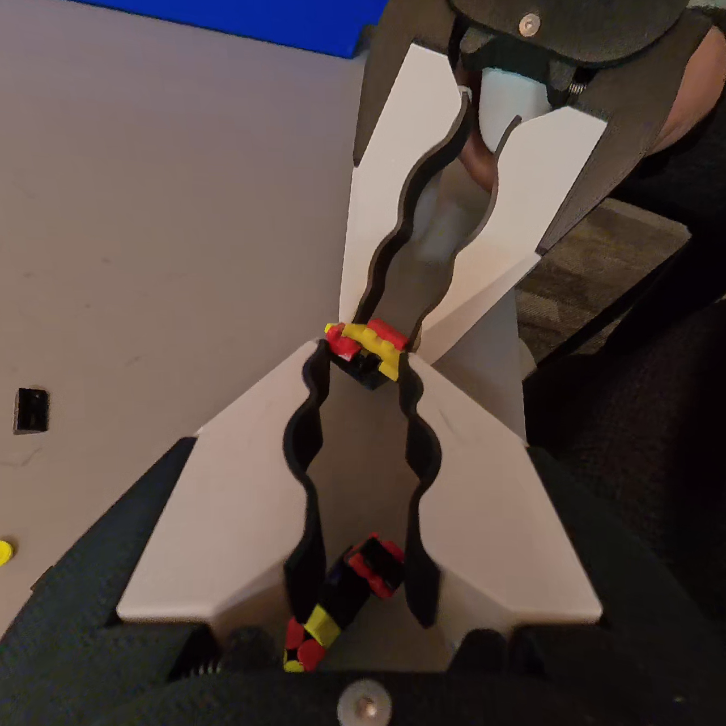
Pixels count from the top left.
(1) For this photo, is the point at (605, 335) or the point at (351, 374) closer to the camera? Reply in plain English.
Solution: The point at (351, 374) is closer.
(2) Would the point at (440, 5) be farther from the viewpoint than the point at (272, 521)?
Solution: Yes.
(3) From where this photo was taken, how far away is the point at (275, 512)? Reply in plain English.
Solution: 77mm.
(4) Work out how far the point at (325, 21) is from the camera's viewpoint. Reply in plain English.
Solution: The depth is 306mm.
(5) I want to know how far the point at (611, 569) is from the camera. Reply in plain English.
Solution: 66mm, roughly.
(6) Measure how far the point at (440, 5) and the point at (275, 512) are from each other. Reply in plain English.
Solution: I get 160mm.
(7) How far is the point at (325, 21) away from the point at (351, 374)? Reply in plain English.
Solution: Best guess: 260mm.
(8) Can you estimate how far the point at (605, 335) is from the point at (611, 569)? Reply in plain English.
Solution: About 1336mm, straight-line.
